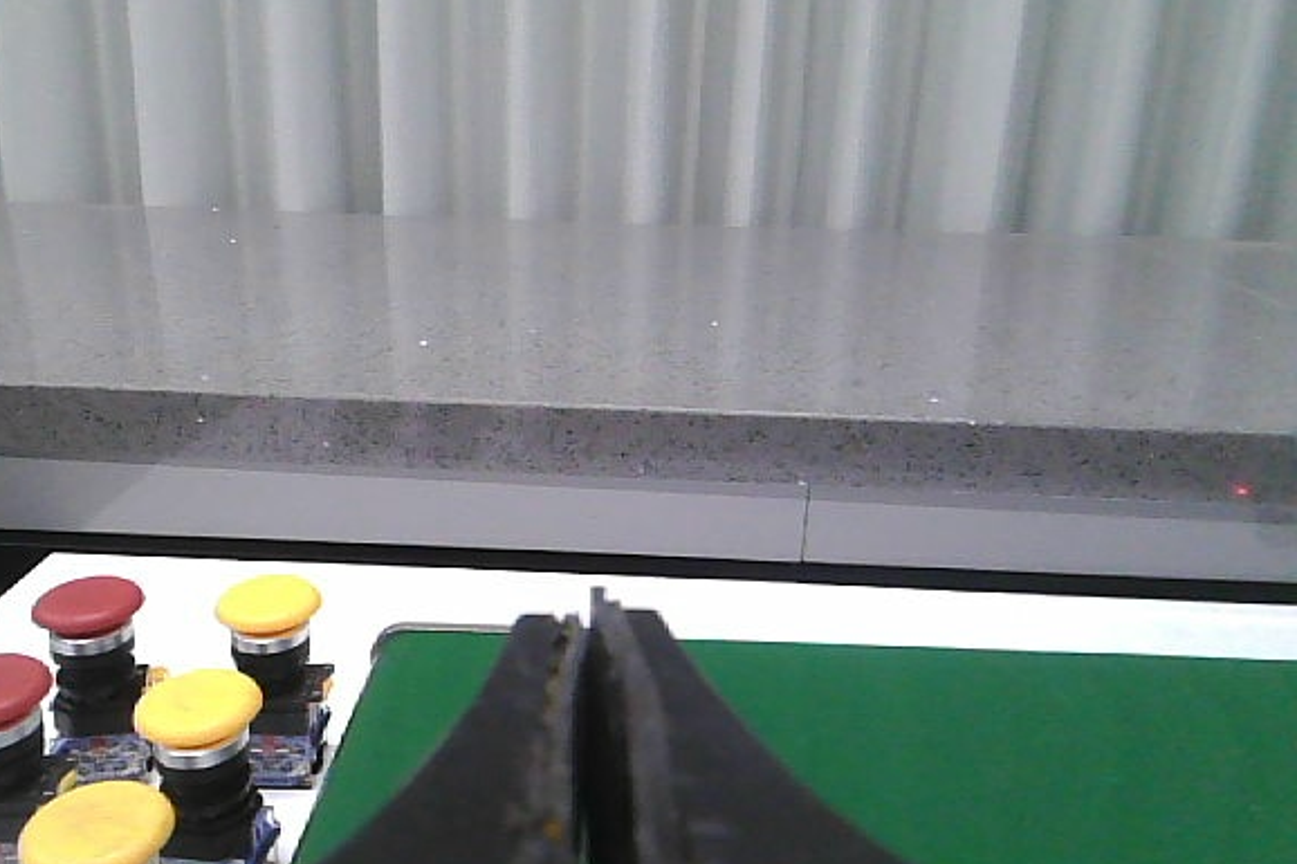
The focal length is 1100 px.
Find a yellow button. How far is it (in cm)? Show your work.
Pixel: (93, 838)
Edges: (21, 834), (169, 834)
Size in the image = 169 - 21 = 148 px
Actual size ≈ 3.7 cm
Depth = focal length × actual size / size in the image = 1100 × 3.7 / 148 = 27.5 cm
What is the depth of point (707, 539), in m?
0.60
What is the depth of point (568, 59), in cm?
109.8
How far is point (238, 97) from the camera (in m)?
1.10
